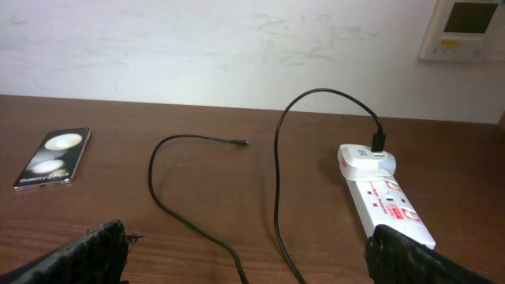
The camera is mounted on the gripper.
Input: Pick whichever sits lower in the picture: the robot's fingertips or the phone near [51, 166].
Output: the robot's fingertips
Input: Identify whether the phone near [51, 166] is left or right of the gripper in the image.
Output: left
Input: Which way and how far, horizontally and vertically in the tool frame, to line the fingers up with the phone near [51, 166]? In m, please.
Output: left by 0.305m, down by 0.125m
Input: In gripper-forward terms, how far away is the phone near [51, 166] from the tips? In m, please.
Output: about 0.262m
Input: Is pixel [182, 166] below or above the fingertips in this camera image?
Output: above
